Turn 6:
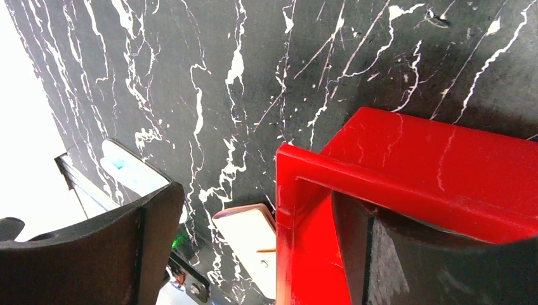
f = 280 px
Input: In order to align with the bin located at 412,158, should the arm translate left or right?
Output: Right
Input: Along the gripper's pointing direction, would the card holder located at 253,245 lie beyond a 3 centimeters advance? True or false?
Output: False
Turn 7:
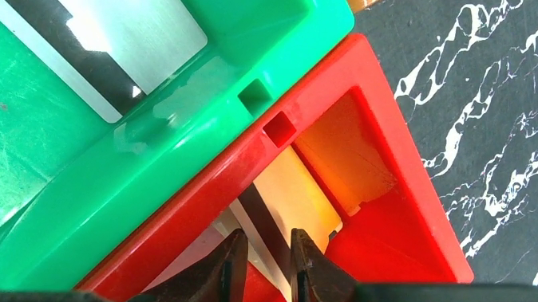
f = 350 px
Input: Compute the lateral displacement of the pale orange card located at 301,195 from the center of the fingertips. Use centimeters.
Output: Right: 1.7 centimeters
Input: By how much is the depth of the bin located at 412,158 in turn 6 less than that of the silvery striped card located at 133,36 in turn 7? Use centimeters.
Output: 2.2 centimeters
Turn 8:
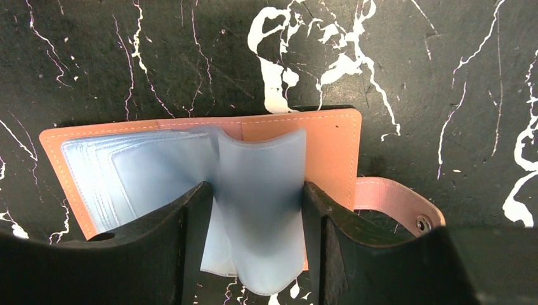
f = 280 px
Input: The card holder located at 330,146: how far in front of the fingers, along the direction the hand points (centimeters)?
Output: 1.1 centimeters
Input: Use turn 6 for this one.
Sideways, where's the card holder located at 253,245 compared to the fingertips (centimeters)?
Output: Left: 0.6 centimeters
